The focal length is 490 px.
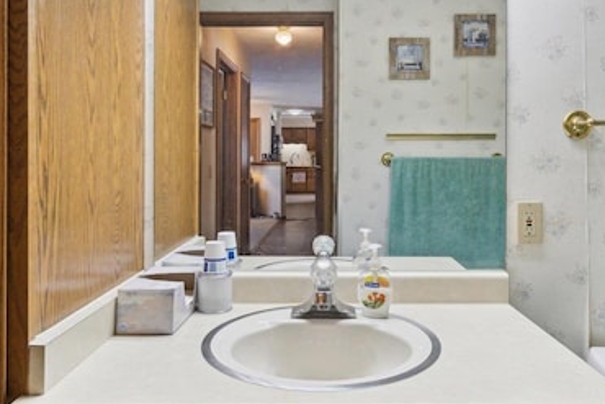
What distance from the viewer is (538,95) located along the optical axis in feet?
4.18

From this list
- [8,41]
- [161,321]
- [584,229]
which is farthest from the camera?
[584,229]

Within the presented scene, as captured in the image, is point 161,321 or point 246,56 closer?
point 161,321

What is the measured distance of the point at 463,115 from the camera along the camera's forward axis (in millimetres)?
1316

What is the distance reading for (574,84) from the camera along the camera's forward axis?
1.26 meters

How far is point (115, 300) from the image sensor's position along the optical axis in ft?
3.64

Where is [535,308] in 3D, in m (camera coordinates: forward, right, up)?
(1.32, 0.63, -0.28)

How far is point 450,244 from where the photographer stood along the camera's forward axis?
1.36 metres

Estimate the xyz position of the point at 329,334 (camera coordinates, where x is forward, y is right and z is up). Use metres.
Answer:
(1.15, 0.06, -0.30)

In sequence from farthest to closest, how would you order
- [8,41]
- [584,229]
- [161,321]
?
[584,229] → [161,321] → [8,41]

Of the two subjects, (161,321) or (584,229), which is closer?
(161,321)

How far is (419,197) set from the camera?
1355mm

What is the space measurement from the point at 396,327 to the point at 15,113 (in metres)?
0.86

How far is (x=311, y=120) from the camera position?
55.0 inches

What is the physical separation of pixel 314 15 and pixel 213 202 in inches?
24.1

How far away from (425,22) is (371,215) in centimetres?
56

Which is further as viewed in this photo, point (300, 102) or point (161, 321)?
point (300, 102)

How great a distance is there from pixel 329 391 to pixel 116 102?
79 centimetres

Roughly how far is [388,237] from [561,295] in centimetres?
48

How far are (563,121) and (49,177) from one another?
3.99 ft

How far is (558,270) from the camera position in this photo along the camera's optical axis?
4.30 feet

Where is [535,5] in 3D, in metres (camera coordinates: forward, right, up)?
(1.25, 0.63, 0.53)

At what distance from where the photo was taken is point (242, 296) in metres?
1.32
